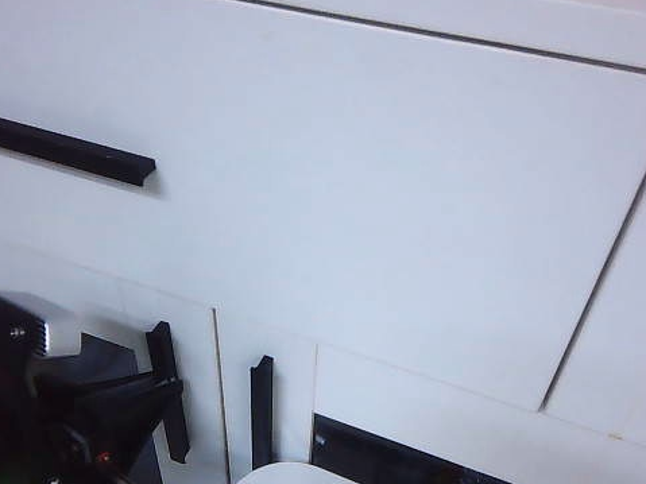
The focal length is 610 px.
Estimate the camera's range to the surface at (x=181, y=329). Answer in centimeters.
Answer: Around 40.4 cm
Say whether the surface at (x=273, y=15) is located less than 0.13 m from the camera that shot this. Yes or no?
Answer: No
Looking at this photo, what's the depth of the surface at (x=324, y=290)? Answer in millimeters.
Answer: Around 334 mm
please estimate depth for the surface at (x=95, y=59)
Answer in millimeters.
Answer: Around 300 mm
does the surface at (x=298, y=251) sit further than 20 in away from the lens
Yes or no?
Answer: No
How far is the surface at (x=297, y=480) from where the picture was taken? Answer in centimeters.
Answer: Around 41.5 cm
